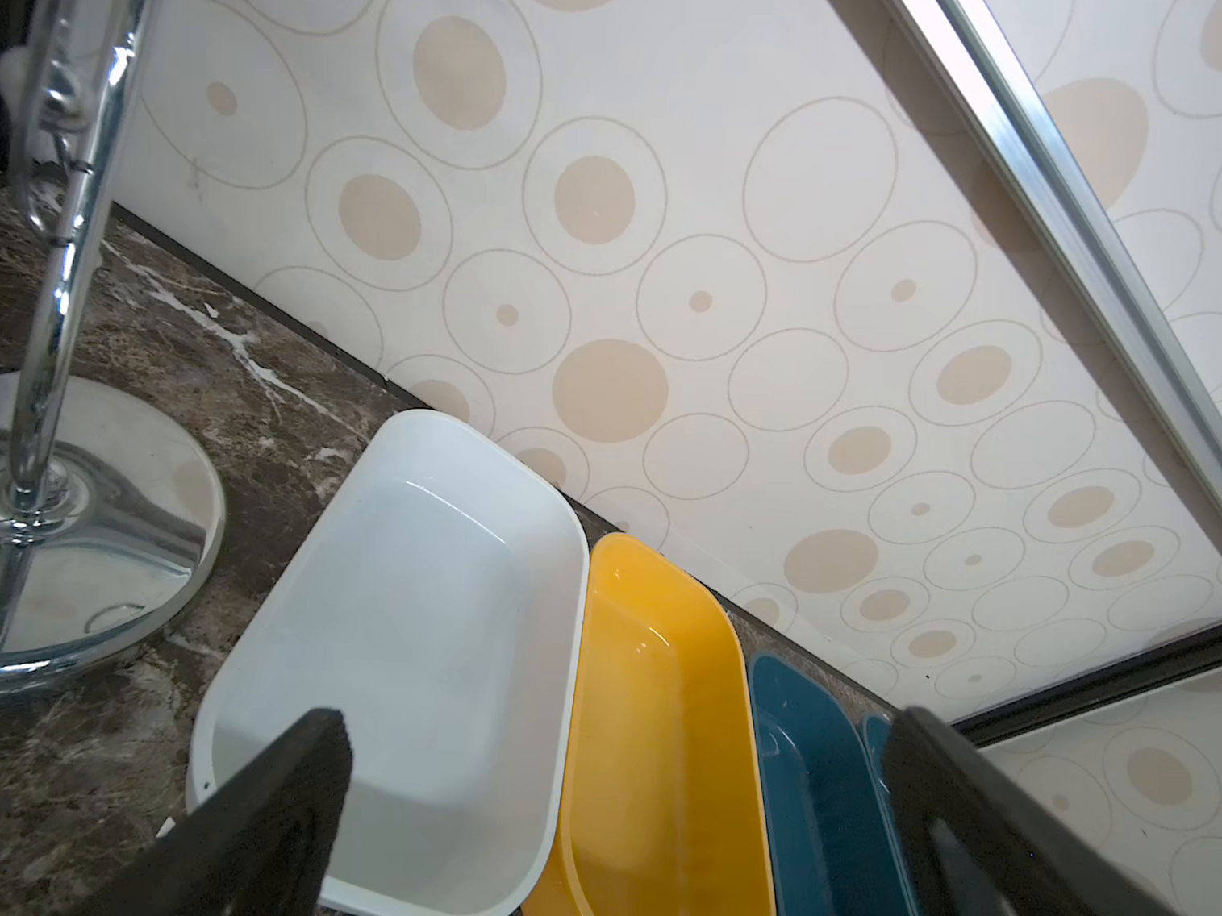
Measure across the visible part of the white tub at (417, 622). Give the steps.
Real size ≈ 16.4 cm
Edge pixels: (275, 584), (561, 775)
Apparent size = √((561 - 275)² + (775 - 584)²) = 344 px
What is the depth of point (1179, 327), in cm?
43.3
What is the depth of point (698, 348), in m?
0.465
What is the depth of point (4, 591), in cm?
21.2
